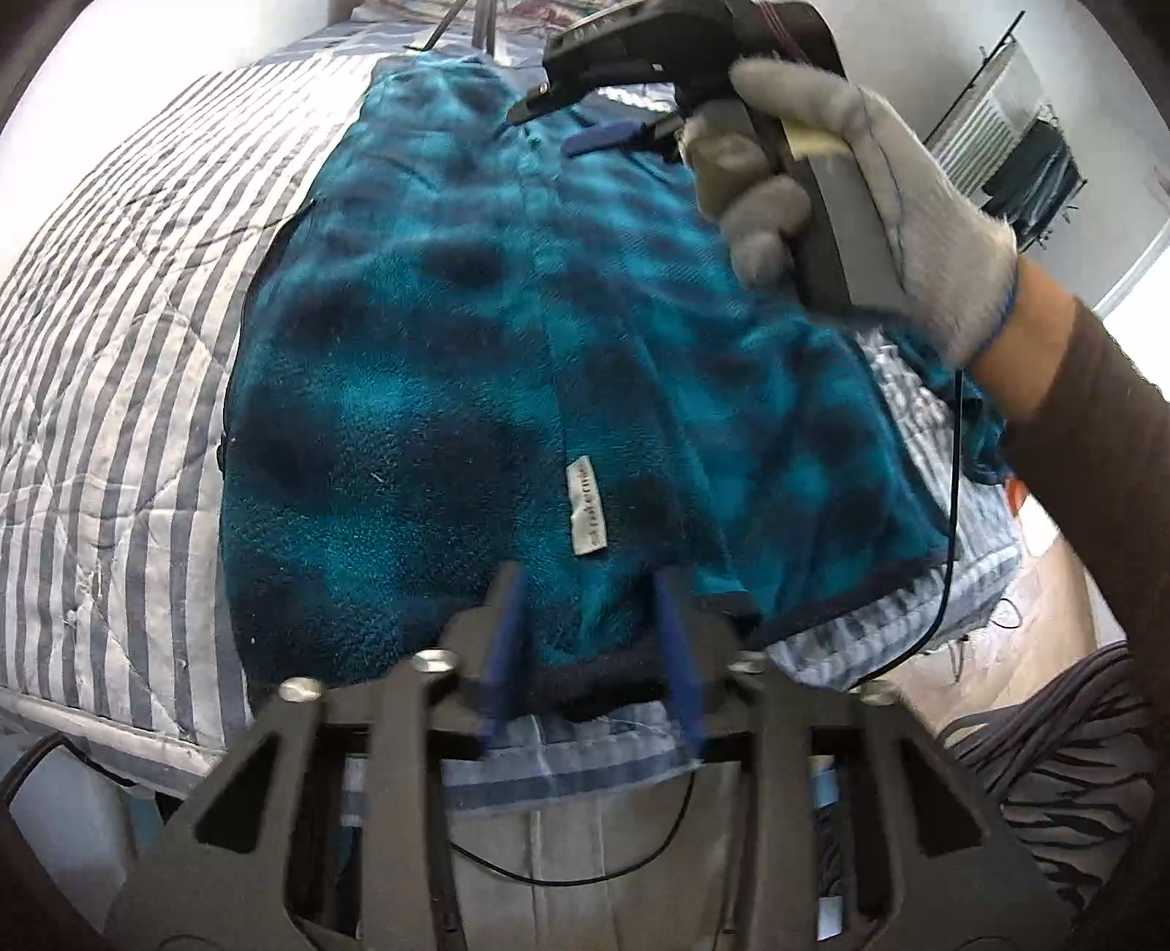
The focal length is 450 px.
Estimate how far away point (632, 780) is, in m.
0.13
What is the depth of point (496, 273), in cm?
18.8
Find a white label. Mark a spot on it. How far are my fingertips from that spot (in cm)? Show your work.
Where the fingertips would meet: pixel (582, 580), depth ≈ 13.1 cm
White label: pixel (588, 514), depth ≈ 15.1 cm
Ahead = object depth − fingertip depth = 15.1 − 13.1 = 2.0 cm
Right of the fingertips ≈ 0.2 cm
Down from the fingertips ≈ -1.7 cm
Distance = √(ahead² + right² + down²) = √(2.0² + 0.2² + (-1.7)²) = 2.6 cm
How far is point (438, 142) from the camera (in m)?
0.22
